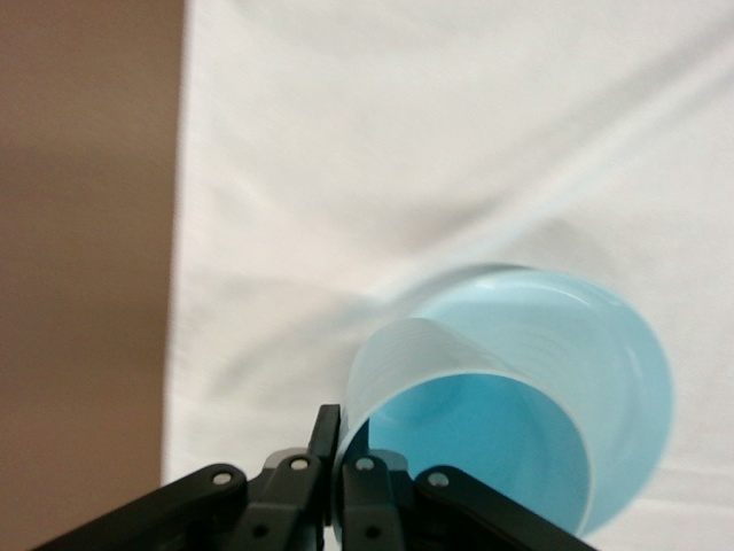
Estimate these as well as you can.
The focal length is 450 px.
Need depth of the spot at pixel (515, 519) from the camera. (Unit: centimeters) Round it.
Estimated at 10 cm.
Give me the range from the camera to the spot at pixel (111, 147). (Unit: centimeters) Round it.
The depth is 23 cm.
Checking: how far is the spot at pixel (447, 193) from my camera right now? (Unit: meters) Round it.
The depth is 0.25 m.
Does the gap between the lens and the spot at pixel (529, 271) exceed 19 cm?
Yes
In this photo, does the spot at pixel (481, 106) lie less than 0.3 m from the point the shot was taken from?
Yes
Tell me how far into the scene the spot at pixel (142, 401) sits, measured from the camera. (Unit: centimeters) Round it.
Around 27 cm.
